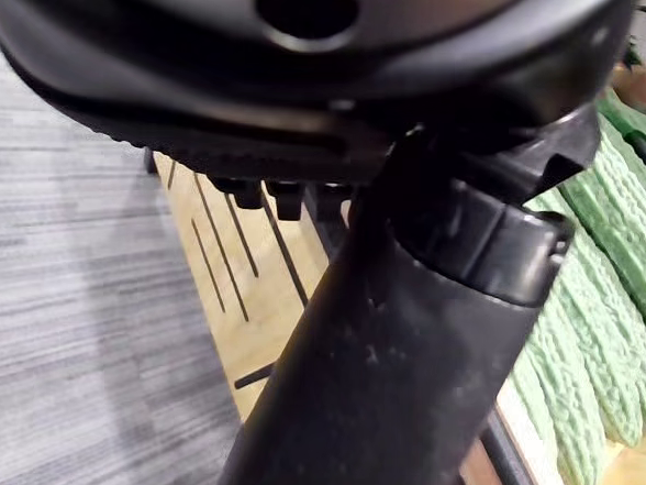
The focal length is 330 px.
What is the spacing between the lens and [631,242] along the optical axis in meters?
0.254

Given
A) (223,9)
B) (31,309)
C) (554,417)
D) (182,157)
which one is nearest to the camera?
(223,9)

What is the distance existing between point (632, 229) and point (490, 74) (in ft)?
1.007

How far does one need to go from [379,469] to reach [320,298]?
0.092 ft

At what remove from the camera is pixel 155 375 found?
67.0 centimetres

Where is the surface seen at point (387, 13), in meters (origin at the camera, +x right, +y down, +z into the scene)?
(0.007, -0.025, 0.038)

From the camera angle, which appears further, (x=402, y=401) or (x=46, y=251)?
(x=46, y=251)

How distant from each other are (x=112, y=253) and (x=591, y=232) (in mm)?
833

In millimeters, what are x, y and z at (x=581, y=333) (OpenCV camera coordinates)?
(196, 69, 240)

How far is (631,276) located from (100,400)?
807 millimetres

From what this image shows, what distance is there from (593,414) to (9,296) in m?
0.881

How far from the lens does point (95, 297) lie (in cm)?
68.6

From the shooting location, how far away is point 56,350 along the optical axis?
61.9 centimetres

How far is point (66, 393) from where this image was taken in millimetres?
597

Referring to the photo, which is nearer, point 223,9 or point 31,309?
point 223,9

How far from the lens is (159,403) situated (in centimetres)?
65.4

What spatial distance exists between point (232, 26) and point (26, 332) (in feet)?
2.663

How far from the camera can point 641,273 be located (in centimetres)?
25.1

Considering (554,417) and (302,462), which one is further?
(554,417)

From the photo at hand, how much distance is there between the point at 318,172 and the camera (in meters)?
0.072

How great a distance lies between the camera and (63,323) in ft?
2.109

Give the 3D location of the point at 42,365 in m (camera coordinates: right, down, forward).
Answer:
(-0.517, 0.227, 0.599)

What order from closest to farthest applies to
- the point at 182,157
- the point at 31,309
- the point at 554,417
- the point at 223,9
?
1. the point at 223,9
2. the point at 182,157
3. the point at 554,417
4. the point at 31,309
